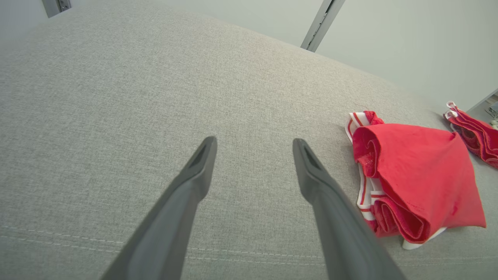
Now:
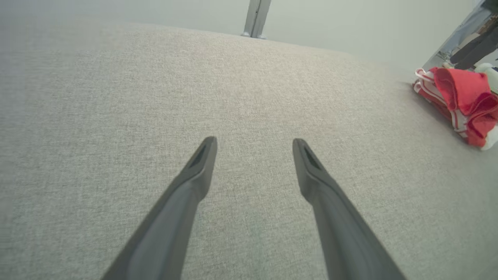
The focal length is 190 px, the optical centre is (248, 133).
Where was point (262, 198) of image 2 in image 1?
[312, 139]
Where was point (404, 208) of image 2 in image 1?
hidden
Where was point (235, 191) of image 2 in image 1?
[297, 131]
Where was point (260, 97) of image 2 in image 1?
[316, 87]
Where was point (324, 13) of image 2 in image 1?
[374, 45]
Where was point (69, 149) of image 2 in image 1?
[209, 82]
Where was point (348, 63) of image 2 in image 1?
[387, 86]
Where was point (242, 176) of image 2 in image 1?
[302, 125]
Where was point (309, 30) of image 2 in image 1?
[357, 58]
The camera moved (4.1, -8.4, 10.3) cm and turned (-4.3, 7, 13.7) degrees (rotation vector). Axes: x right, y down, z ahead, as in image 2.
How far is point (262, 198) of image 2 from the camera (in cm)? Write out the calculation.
Same point in image 1: (312, 139)
Lens distortion: small
Corrected for the turn = (312, 139) rotated by (4.3, -7, -13.7) degrees = (285, 113)
Disparity in y = 113 - 198 = -85 px
Pixels from centre = 113 - 133 = -20 px
Depth = (focal length · move down - pixels from centre · move ahead) / disparity = (190 · (-8.4) - (-20) · 10.3) / (-85) = (-1596 - (-206)) / (-85) = -1390 / (-85) = 16.4 cm
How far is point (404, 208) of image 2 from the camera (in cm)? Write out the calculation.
Same point in image 1: hidden, so can't triangulate
Depth ≈ 19.7 cm
